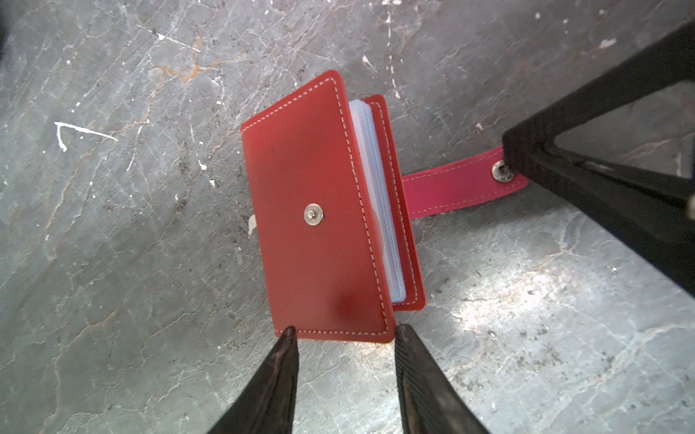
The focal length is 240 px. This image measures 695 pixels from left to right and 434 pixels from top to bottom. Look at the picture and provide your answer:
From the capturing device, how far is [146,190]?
17.1 centimetres

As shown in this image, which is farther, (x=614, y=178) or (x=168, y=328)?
(x=168, y=328)

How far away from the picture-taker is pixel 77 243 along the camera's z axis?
187 millimetres

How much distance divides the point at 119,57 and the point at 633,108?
0.310 m

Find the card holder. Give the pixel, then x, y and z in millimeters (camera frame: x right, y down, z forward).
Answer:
[316, 209], at (-13, 2, 105)

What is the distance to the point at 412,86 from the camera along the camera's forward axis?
129 millimetres

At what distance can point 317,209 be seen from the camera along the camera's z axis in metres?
0.104

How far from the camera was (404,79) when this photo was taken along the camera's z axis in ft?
0.425

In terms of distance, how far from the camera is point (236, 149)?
154 millimetres

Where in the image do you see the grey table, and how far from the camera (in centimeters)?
(112, 225), 17.8 centimeters

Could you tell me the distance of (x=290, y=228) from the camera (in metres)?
0.113

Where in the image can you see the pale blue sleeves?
(376,195)

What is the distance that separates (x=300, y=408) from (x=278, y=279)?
7.9 centimetres

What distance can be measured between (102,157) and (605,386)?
32.5 cm

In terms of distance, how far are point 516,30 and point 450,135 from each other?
0.055 metres

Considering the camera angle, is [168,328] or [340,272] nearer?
[340,272]

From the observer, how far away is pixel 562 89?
113 mm

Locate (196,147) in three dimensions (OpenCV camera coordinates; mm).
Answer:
(-100, -37, 161)

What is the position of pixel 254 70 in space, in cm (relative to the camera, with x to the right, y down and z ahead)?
(-5.8, -7.9, 15.2)

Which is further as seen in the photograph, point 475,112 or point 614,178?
point 475,112
